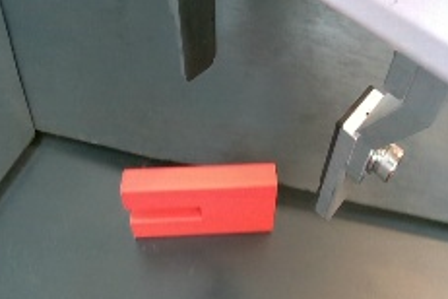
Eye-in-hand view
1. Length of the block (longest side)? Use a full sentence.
The estimated length of the block is 3.9 inches.
